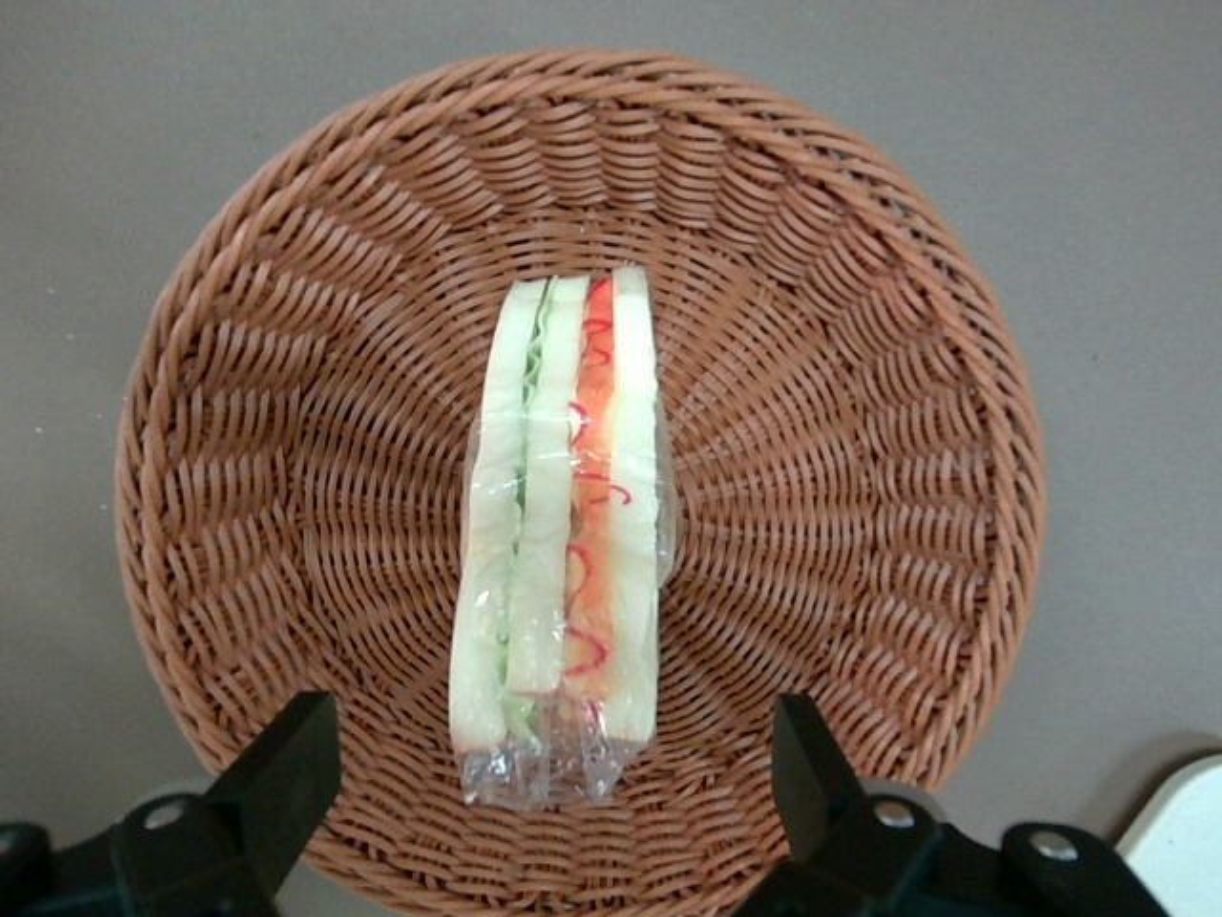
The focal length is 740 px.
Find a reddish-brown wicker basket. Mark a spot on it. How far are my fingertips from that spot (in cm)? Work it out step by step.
Where the fingertips would meet: pixel (561, 705), depth: about 16.3 cm
Reddish-brown wicker basket: pixel (268, 383), depth: about 25.4 cm
Forward = object depth - fingertip depth = 25.4 - 16.3 = 9.1 cm
Right of the fingertips: about -10.8 cm
Down from the fingertips: about -8.2 cm
Straight-line distance = sqrt(forward^2 + right^2 + down^2) = sqrt(9.1^2 + (-10.8)^2 + (-8.2)^2) = 16.3 cm
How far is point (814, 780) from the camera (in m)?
0.116
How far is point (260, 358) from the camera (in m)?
0.247
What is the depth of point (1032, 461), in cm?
22.7
